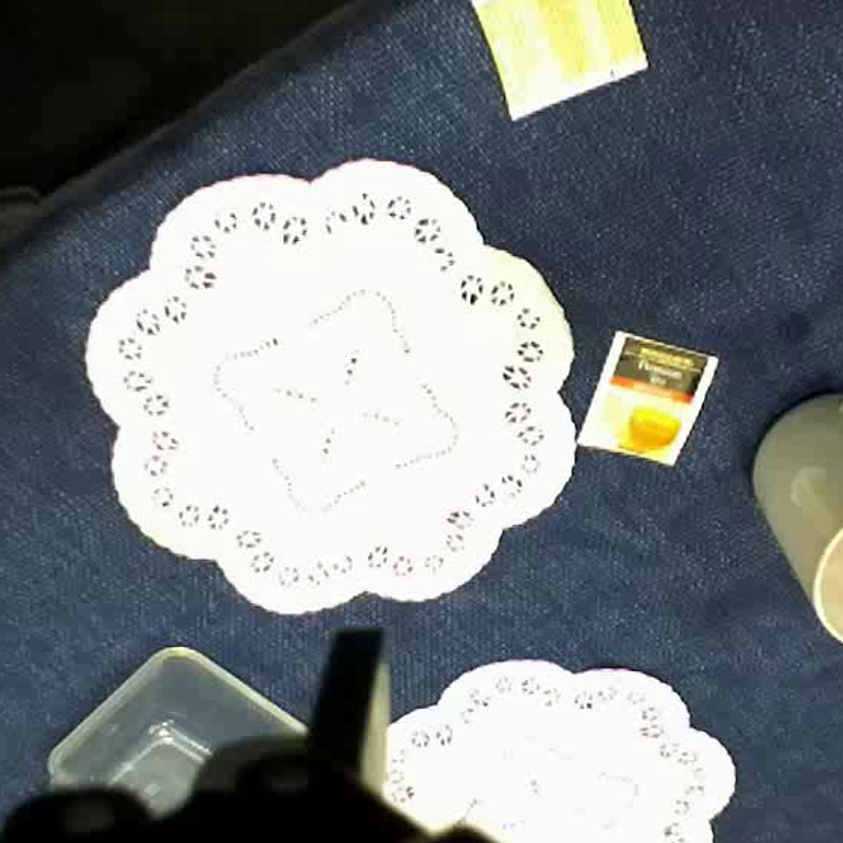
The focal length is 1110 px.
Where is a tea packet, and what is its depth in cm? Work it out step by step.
Pixel: (649, 394)
Opposite edges: (628, 454), (667, 345)
Apparent size = √((667 − 628)² + (454 − 345)²) = 116 px
Physical size ≈ 6.2 cm
Distance = focal length × physical size / apparent size = 1110 × 6.2 / 116 = 59.3 cm
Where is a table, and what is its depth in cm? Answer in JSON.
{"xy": [735, 226], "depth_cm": 54.1}
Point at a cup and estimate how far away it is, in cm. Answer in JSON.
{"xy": [812, 477], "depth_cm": 53.7}
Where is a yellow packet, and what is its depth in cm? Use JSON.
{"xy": [563, 44], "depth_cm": 49.1}
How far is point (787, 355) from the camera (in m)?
0.58
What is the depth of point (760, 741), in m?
0.72
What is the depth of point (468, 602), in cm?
64.1
